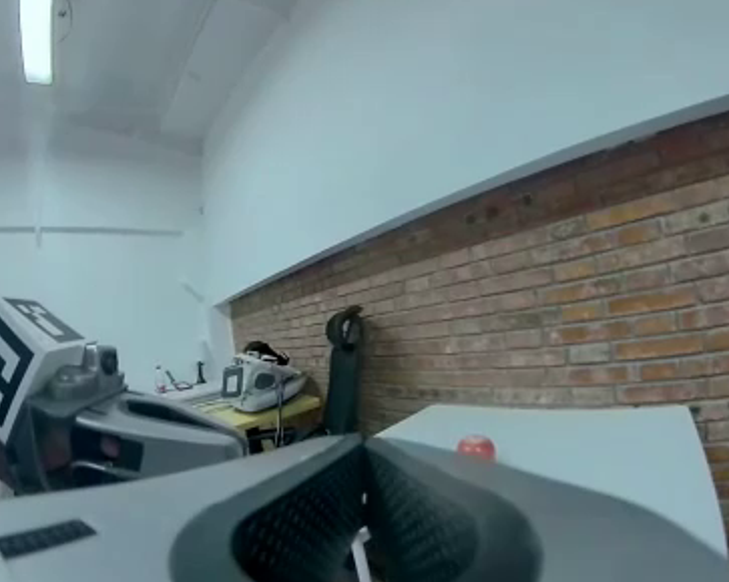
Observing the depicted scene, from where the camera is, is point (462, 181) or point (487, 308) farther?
point (487, 308)

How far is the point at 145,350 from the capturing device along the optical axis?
2.129 m

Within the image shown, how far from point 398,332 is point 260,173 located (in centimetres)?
128.0

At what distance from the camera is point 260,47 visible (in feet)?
5.820

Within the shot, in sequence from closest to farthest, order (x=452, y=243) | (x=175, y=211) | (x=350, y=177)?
(x=452, y=243) → (x=350, y=177) → (x=175, y=211)

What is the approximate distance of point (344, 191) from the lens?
3.866 feet

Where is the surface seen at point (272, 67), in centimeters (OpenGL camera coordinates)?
(-60.0, 141.4, -165.1)

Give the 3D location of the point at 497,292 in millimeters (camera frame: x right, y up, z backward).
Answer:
(407, -3, -885)

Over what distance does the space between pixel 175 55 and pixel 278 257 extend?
1.733 metres

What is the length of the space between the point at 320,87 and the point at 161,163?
204.0cm

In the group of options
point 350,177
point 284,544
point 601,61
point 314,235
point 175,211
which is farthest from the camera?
point 175,211

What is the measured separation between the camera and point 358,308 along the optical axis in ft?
3.870

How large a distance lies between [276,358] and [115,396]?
1436 mm

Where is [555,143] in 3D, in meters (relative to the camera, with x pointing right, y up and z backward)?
(0.456, 0.361, -0.615)

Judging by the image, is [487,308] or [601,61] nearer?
[601,61]

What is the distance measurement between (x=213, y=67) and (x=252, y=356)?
210.0cm

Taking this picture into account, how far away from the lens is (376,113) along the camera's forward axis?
3.397 ft

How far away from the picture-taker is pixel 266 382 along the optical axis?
1325 millimetres

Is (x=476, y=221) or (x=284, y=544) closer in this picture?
(x=284, y=544)

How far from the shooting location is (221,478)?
7.3cm

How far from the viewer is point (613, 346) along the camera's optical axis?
25.09 inches

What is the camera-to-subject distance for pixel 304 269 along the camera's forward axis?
1.649 metres
